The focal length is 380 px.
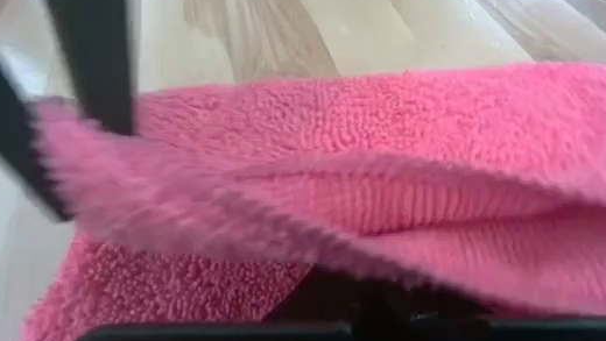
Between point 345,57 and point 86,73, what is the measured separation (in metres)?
0.126

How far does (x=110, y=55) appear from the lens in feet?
0.220

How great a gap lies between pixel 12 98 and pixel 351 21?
156 mm

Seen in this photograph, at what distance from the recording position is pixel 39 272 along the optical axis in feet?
0.395

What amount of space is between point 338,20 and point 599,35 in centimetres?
12.3

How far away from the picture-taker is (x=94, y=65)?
66 mm

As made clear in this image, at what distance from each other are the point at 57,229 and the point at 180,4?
139mm

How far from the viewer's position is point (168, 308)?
0.328ft

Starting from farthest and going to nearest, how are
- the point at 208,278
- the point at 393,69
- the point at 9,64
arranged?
the point at 9,64 > the point at 393,69 > the point at 208,278

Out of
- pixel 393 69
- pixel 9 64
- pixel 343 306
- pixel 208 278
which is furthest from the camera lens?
pixel 9 64

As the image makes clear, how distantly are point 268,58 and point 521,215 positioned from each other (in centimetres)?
12.5

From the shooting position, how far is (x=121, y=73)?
6.9 cm

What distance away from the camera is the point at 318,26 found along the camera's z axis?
18.9cm

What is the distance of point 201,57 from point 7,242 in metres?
0.106

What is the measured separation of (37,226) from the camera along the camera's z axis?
131 millimetres

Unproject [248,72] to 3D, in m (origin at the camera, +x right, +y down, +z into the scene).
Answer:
(-0.024, -0.044, 0.171)

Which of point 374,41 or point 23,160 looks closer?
point 23,160

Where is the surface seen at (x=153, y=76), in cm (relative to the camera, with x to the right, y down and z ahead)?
(-6.8, -4.3, 17.4)

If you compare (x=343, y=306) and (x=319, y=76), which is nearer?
(x=343, y=306)

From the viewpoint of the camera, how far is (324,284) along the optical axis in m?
0.070

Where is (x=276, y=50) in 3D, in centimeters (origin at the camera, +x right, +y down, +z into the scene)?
(-1.2, -5.7, 17.9)

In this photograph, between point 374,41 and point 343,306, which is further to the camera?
point 374,41

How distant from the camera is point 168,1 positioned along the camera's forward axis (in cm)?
21.3
